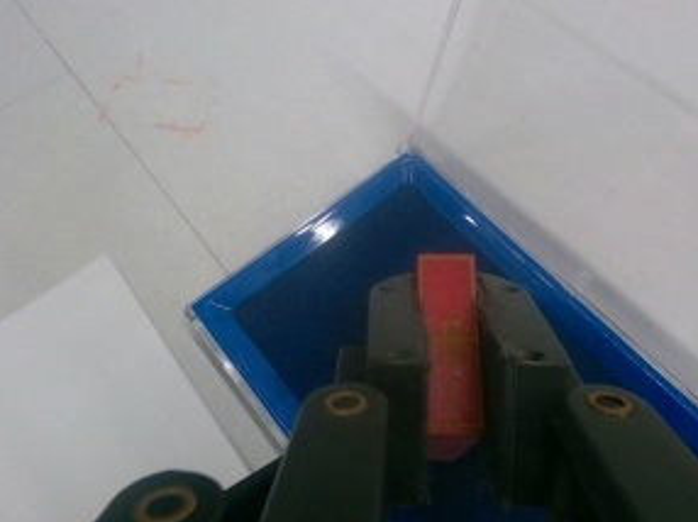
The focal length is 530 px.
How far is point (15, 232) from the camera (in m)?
0.18
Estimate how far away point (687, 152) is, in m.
0.18
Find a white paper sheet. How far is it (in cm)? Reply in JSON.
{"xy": [57, 411], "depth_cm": 15.5}
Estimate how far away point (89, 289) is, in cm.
17.1
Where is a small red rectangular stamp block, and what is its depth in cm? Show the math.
Location: (445, 274)
Edge pixels: (445, 253), (455, 458)
Size in pixels = √((455 − 445)² + (458 − 253)²) = 205 px
True size ≈ 3.9 cm
Depth = focal length × true size ÷ size in pixels = 530 × 3.9 ÷ 205 = 10.1 cm
